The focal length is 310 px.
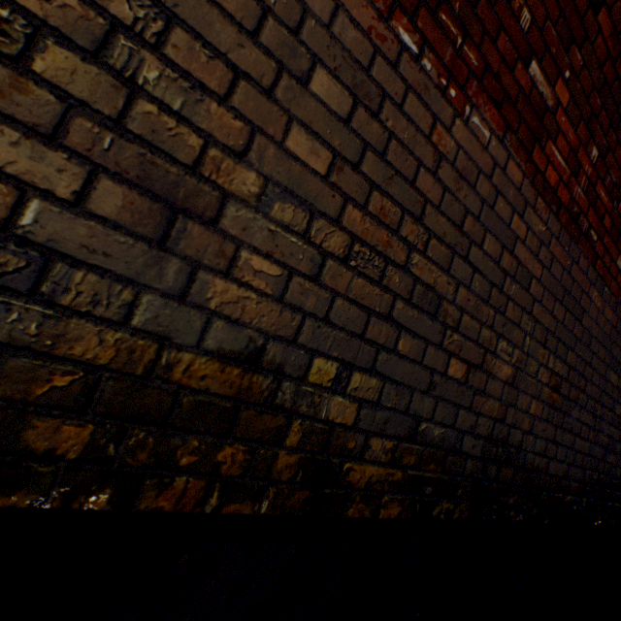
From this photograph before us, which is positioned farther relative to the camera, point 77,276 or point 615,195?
point 615,195

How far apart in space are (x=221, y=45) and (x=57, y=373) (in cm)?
79

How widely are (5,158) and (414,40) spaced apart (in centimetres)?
118

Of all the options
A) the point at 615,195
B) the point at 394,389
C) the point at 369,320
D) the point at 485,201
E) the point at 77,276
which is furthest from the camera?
the point at 615,195

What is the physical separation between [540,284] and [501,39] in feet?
3.65

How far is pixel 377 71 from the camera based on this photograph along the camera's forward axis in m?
0.95

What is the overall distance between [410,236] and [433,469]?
905 mm

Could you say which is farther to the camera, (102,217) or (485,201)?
(485,201)

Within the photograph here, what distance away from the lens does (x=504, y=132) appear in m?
1.33

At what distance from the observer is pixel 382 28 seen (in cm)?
95

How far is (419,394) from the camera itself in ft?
3.79

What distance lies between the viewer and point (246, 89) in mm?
750

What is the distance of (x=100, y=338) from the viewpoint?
2.04ft

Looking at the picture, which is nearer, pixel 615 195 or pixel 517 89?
pixel 517 89

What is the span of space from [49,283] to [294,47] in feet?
2.65

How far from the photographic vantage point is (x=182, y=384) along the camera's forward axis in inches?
28.0

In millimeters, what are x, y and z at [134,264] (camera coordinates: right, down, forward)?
(-367, -96, 646)

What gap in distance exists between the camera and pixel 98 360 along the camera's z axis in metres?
0.62

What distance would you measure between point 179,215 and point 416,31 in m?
1.02

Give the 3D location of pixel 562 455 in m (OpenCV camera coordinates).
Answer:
(1.54, 0.89, 1.90)

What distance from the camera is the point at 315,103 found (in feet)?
2.79

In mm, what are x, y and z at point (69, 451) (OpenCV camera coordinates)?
(-471, 276, 606)

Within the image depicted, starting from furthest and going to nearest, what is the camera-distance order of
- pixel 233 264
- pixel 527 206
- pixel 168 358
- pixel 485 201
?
pixel 527 206 > pixel 485 201 > pixel 233 264 > pixel 168 358
